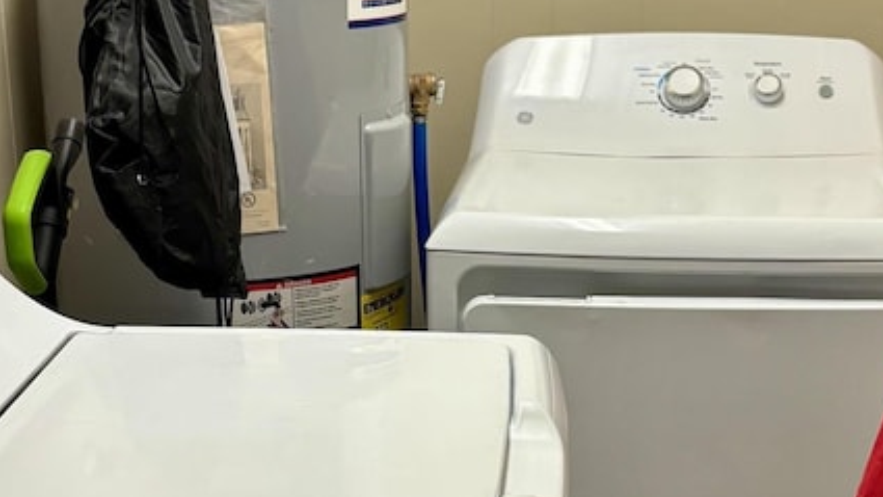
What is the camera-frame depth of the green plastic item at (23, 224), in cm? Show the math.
Edges: (29, 150), (25, 293)
Physical size parallel to the image plane ≈ 15.4 cm
Size in the image = √((29 − 25)² + (293 − 150)²) = 143 px
Focal length ≈ 1640 px
Depth = focal length × physical size ÷ size in the image = 1640 × 15.4 ÷ 143 = 176.6 cm
